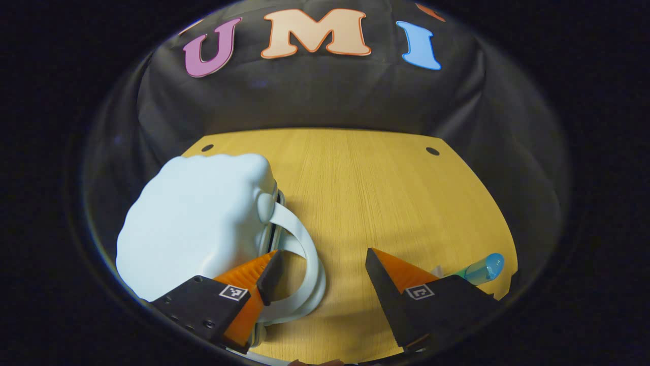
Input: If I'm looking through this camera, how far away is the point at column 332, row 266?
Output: Around 22.2 centimeters.
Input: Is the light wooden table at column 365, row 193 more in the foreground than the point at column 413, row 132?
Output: Yes.
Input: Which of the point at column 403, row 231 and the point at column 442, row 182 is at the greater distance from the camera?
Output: The point at column 442, row 182.
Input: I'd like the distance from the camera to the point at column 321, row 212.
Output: Around 30.3 centimeters.
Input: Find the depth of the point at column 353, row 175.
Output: Around 38.0 centimeters.
